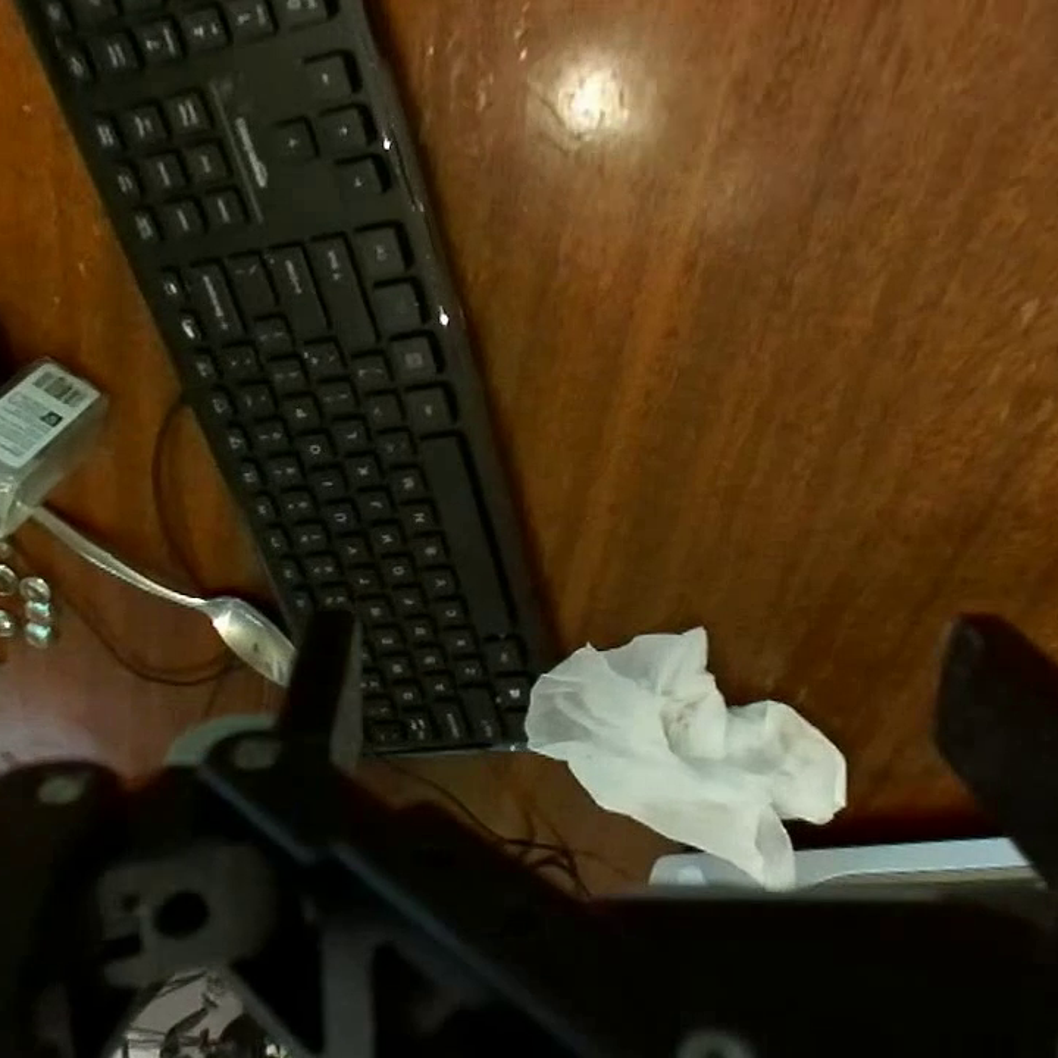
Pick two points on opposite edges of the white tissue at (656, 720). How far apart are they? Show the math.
Real size ≈ 13.2 cm
Edge pixels: (574, 652), (784, 828)
Size in the image = √((784 - 574)² + (828 - 652)²) = 274 px
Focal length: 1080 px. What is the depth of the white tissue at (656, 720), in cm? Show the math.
Depth = focal length · real size / size in the image = 1080 · 13.2 / 274 = 52.0 cm
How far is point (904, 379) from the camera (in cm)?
41.4
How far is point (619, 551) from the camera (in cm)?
50.0
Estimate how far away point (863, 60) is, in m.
0.356
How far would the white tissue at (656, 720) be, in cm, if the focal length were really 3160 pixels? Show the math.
Depth = focal length · real size / size in the image = 3160 · 13.2 / 274 = 152.2 cm
